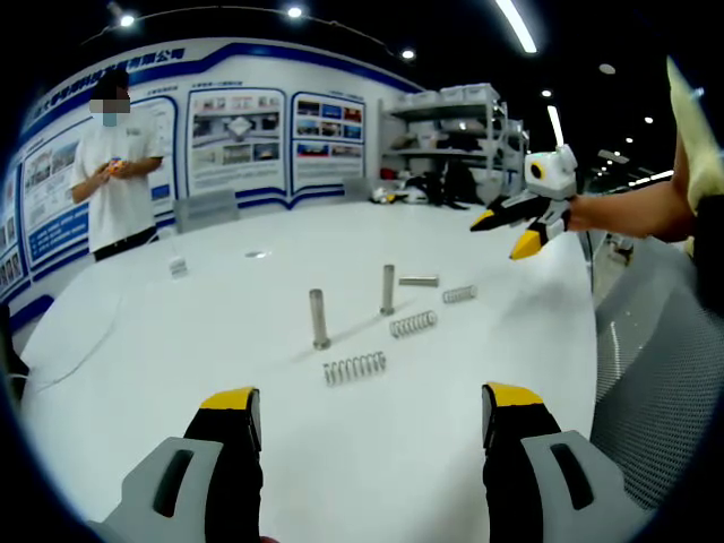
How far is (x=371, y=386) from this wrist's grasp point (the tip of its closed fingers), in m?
0.072

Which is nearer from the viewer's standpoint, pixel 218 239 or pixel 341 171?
pixel 218 239

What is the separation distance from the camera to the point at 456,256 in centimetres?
48.2

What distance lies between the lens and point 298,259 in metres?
0.453

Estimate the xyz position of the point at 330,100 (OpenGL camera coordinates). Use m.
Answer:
(-0.389, 1.937, -2.070)

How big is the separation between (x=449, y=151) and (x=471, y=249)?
1981 millimetres

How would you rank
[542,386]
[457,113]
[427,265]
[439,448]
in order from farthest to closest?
1. [457,113]
2. [427,265]
3. [542,386]
4. [439,448]

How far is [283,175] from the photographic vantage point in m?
2.096

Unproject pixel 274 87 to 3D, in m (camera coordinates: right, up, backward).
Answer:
(-0.890, 1.832, -1.640)

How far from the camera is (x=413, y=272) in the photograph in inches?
15.66

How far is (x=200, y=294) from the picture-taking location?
311 mm

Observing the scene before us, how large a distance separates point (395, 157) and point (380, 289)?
3.084m

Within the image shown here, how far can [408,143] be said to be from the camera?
2512mm

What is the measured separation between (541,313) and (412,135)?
278.3 centimetres

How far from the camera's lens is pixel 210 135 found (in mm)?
1468

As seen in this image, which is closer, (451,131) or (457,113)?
(457,113)

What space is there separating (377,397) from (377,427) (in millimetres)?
28

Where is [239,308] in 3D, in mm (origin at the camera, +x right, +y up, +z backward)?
(-168, -40, -283)

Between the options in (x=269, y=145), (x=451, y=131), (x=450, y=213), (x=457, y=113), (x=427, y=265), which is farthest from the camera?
(x=451, y=131)

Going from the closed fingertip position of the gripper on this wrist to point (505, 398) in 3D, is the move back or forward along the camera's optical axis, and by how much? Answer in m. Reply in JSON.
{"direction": "back", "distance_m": 0.035}

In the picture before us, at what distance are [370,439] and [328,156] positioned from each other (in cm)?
264.4

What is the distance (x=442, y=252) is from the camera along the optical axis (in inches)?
19.68

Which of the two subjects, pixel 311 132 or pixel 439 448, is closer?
pixel 439 448

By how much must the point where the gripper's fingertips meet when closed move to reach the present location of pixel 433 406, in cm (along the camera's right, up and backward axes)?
(4.8, -4.0, -4.3)

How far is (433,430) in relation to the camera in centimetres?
13.9

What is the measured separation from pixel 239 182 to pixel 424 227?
1.871m

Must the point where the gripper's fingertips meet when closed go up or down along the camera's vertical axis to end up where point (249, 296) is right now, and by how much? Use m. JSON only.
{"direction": "up", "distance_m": 0.031}
